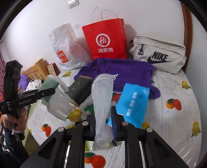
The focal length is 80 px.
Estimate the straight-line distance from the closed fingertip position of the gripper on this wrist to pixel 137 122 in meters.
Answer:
0.10

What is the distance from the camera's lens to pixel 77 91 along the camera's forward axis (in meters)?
0.28

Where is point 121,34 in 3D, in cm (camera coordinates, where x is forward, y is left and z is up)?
(34.2, -8.7, 27.7)

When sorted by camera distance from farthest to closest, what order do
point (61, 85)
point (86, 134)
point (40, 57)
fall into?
point (40, 57) → point (61, 85) → point (86, 134)

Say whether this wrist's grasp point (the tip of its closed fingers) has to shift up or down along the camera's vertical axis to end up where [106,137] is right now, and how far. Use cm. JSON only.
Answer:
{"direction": "down", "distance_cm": 1.7}

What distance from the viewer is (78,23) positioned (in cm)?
42.9

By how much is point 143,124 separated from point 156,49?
360 millimetres

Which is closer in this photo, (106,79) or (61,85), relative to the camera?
(106,79)

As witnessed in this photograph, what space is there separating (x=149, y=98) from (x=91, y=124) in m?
0.26

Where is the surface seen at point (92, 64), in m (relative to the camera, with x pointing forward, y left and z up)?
(0.469, 0.076, 0.141)

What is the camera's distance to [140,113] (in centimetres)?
18.5

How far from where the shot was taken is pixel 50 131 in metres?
0.24

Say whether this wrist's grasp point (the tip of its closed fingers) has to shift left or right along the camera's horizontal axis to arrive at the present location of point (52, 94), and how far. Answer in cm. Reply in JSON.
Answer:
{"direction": "left", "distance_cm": 14.4}

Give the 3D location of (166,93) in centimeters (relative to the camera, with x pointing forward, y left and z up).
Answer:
(26.0, -25.5, -2.4)

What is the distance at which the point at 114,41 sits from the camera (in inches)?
14.89

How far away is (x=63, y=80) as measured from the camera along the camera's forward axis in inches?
18.92

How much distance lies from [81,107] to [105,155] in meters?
0.19

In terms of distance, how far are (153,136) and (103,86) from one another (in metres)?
0.09

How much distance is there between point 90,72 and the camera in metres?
0.43

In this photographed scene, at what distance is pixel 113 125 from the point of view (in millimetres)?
83

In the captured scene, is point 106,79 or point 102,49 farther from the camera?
point 102,49

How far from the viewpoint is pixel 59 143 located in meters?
0.05

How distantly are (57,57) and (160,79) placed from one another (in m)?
0.68

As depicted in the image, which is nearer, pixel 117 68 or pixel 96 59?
pixel 117 68

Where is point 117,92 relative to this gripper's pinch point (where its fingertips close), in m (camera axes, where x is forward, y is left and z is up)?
(0.194, -0.051, 0.020)

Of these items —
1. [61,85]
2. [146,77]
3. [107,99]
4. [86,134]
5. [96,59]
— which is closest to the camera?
[86,134]

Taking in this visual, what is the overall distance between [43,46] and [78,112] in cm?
89.6
